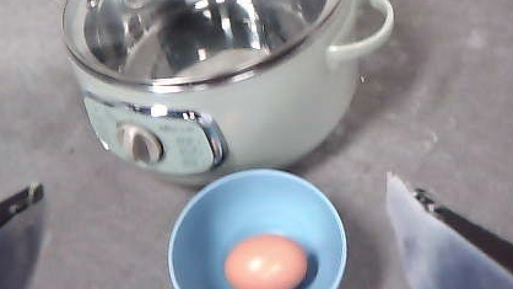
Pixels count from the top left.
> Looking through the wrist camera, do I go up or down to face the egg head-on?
down
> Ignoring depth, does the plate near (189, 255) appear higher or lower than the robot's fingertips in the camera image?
lower
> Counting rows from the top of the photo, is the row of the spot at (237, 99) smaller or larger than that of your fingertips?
smaller
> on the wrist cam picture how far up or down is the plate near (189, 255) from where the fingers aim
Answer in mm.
down 181 millimeters
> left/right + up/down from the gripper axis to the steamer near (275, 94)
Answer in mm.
right 37 millimeters / down 71 millimeters
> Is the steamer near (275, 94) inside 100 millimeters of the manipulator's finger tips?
no
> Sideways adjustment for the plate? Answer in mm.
left 24 millimeters
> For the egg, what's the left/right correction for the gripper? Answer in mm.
right 29 millimeters
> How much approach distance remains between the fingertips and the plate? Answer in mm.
213 millimeters
